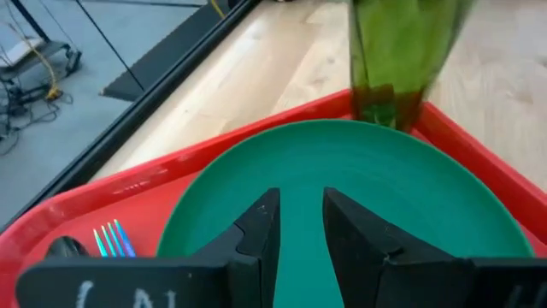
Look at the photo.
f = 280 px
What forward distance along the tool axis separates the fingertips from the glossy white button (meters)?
Not in this picture
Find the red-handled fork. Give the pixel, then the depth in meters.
Red-handled fork not found
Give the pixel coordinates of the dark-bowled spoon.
(66, 248)
